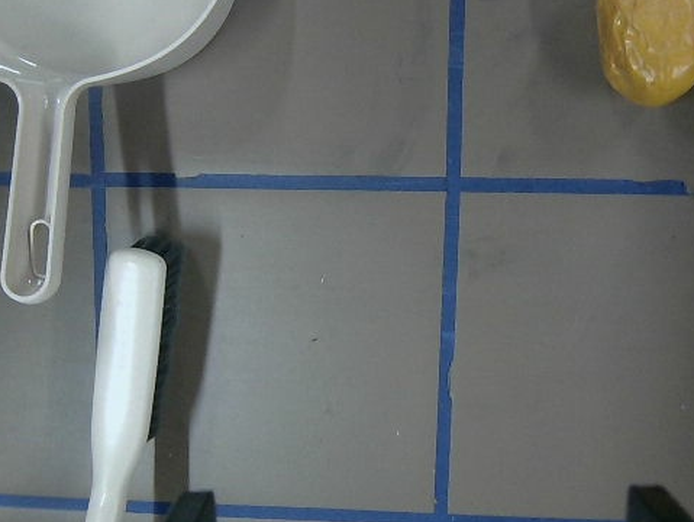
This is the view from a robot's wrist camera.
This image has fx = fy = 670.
The z-distance from the camera to point (458,500) is 47.0cm.
The z-distance from the camera to point (688,160) is 43.2cm.
The z-distance from the camera to point (515,479) is 46.5cm.
The z-distance from the camera to point (52,254) is 38.3cm.
The z-distance from the camera to point (639,342) is 44.7cm.
The z-distance from the camera to point (686,435) is 45.1cm.
The camera is separated from point (225,418) by 47.9cm.
